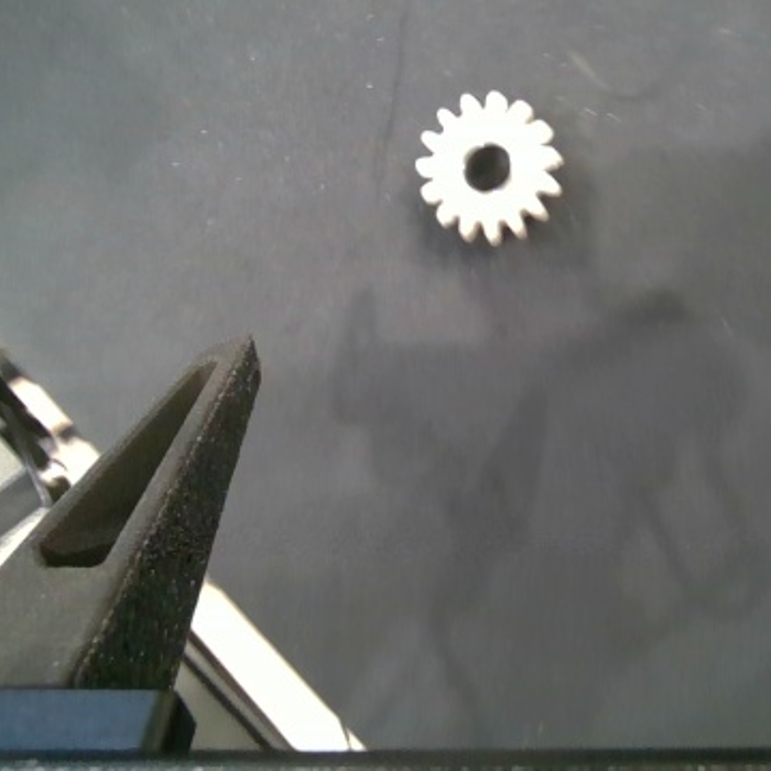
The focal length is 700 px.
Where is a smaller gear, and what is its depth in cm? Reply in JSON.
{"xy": [489, 161], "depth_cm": 21.2}
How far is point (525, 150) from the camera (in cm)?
20.5
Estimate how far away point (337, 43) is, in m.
0.23
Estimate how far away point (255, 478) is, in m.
0.27
